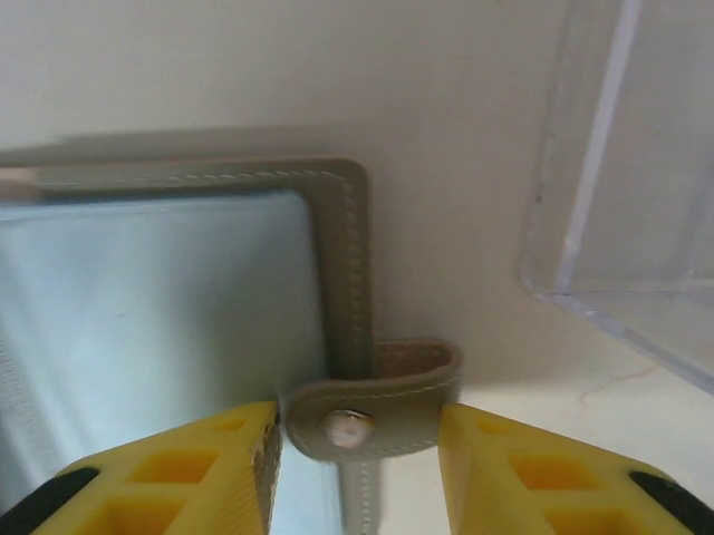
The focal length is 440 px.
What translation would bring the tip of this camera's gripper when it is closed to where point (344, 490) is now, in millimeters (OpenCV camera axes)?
(-4, 23, 17)

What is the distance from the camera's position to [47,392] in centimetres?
9.2

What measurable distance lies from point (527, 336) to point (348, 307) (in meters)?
0.041

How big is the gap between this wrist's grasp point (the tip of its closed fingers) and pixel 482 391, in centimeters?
3.0

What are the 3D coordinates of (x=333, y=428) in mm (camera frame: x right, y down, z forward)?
(-4, 32, 88)

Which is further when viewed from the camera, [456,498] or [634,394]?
[634,394]

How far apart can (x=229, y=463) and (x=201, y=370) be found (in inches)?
1.14

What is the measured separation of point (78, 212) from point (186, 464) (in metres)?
0.048

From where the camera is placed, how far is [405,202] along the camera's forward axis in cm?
8.5

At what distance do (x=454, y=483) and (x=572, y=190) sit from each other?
6.1cm

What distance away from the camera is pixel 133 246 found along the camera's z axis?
8.1cm

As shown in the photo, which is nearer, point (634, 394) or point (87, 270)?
point (87, 270)

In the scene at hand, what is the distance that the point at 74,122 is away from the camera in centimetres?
7.8

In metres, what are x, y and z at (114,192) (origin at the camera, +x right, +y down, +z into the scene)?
(-0.043, -0.013, 0.078)

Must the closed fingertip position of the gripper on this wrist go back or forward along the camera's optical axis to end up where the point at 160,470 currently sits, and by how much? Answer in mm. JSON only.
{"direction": "back", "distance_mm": 24}

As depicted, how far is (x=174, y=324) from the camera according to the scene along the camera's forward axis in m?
0.087

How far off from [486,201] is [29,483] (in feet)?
0.390

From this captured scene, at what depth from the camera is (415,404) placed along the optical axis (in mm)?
88

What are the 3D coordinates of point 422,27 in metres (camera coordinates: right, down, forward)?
(0.011, -0.040, 0.073)

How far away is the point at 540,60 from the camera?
7.5 centimetres

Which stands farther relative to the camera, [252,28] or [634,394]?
[634,394]

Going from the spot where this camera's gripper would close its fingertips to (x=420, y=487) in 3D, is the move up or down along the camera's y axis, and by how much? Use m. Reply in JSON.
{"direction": "down", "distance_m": 0.024}

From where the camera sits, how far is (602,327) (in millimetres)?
96

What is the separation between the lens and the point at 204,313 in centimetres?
8.6
